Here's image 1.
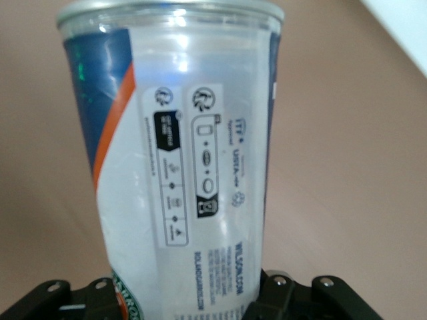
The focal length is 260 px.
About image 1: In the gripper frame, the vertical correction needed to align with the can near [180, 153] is 7.2 centimetres up.
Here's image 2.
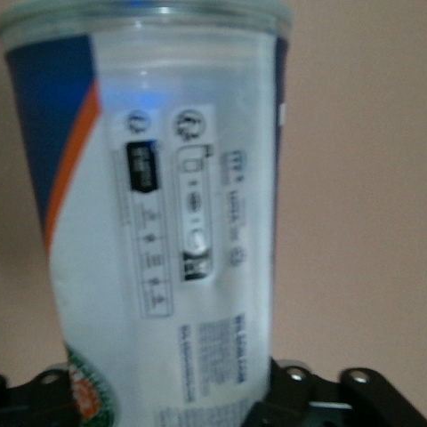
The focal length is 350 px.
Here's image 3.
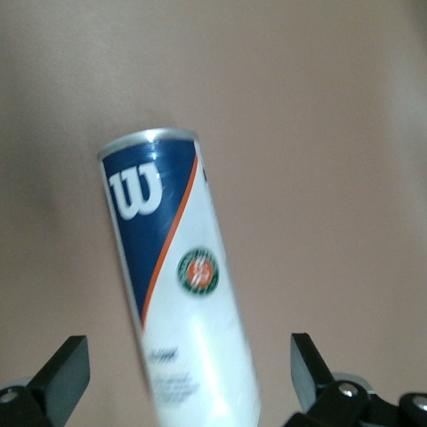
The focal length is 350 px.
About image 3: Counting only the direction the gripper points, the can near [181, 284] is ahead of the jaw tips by 3.3 centimetres.
